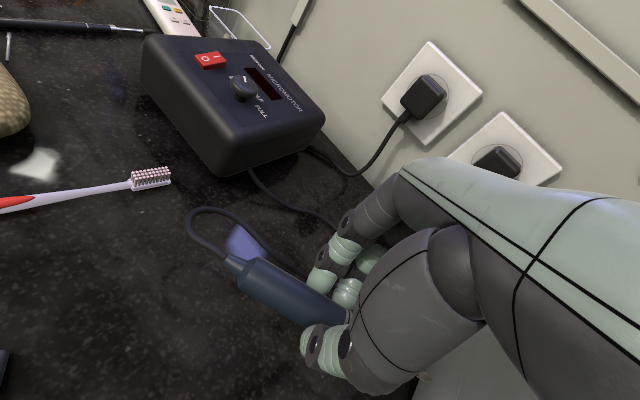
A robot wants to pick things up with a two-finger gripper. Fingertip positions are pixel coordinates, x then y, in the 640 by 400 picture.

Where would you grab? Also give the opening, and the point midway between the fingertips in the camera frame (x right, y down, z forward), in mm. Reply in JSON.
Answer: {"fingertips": [[142, 167], [155, 195]], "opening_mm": 31, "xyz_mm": [-147, -16, 255]}

